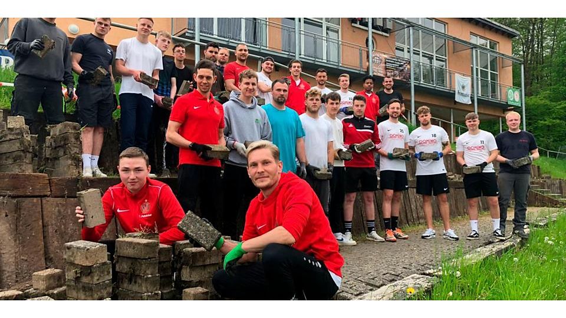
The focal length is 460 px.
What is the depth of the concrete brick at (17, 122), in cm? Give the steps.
Edges: (6, 122), (25, 121)
Real size ~ 17.1 cm
Size in pixels = sqrt((25 - 6)**2 + (122 - 121)**2) = 19 px
Depth = focal length * real size / size in pixels = 460 * 17.1 / 19 = 414.0 cm
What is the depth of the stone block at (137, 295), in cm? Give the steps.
Edges: (115, 294), (161, 294)
Real size ~ 31.0 cm
Size in pixels = 161 - 115 = 46 px
Depth = focal length * real size / size in pixels = 460 * 31.0 / 46 = 310.0 cm
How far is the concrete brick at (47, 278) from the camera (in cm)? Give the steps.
Edges: (31, 283), (64, 276)
Real size ~ 22.6 cm
Size in pixels = sqrt((64 - 31)**2 + (283 - 276)**2) = 34 px
Depth = focal length * real size / size in pixels = 460 * 22.6 / 34 = 305.8 cm
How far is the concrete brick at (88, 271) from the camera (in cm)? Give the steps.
Edges: (65, 274), (111, 272)
Real size ~ 30.2 cm
Size in pixels = sqrt((111 - 65)**2 + (274 - 272)**2) = 46 px
Depth = focal length * real size / size in pixels = 460 * 30.2 / 46 = 302.0 cm
